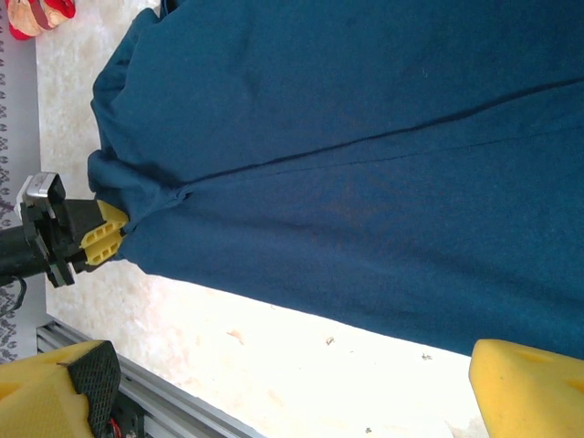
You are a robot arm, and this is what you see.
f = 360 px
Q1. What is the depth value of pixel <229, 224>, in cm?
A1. roughly 33.1 cm

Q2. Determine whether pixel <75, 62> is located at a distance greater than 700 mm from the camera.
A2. no

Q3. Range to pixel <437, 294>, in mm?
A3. roughly 218 mm

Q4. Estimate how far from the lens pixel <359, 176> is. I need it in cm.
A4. roughly 24.6 cm

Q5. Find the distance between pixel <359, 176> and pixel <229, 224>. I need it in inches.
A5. roughly 5.4 in

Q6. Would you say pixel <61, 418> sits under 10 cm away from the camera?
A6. yes

